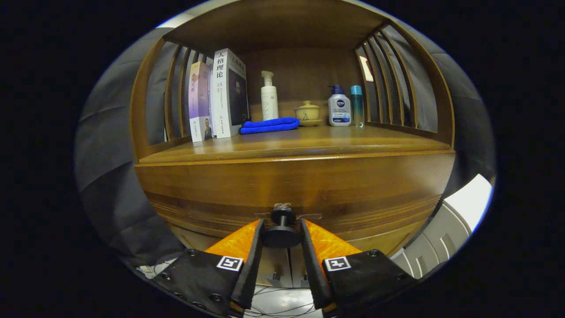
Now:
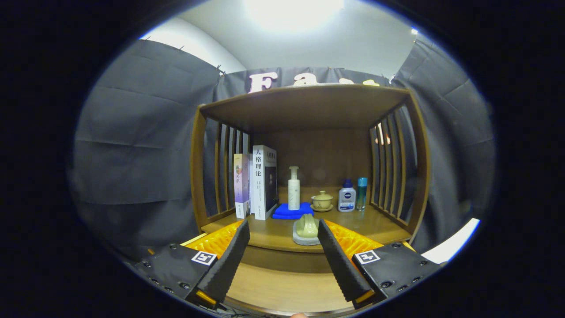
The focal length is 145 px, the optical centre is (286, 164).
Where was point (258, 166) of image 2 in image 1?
[219, 67]
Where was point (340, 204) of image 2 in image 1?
[333, 115]
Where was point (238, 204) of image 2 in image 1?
[193, 120]
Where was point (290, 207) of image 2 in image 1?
[266, 119]
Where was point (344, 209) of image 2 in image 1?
[338, 121]
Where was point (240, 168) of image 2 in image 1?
[197, 75]
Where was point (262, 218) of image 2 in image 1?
[226, 134]
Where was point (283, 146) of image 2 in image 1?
[254, 63]
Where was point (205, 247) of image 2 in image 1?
on the gripper
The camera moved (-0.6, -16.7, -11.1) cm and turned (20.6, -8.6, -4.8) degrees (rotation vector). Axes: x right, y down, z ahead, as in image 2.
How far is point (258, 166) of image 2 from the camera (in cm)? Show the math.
Same point in image 1: (219, 67)
Lens distortion: too large to triangulate
Depth ≈ 43.3 cm
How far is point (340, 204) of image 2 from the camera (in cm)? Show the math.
Same point in image 1: (333, 115)
Lens distortion: too large to triangulate
Depth ≈ 47.3 cm
